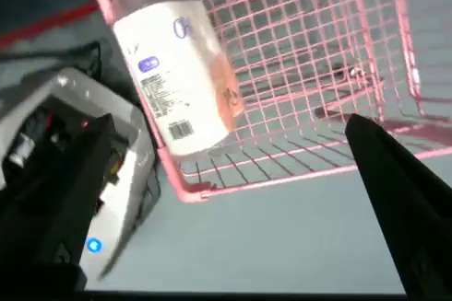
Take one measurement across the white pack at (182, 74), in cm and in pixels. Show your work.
Physical size ≈ 16.0 cm
Edge pixels: (151, 5), (214, 145)
Apparent size = √((214 - 151)² + (145 - 5)²) = 154 px
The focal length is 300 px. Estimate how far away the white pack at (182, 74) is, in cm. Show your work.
Distance from the camera = focal length × physical size / apparent size = 300 × 16.0 / 154 = 31.2 cm
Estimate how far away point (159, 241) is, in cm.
109.4
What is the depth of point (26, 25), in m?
0.955
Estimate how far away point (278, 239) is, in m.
1.114
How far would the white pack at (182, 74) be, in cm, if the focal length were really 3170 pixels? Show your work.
Distance from the camera = focal length × physical size / apparent size = 3170 × 16.0 / 154 = 329.4 cm
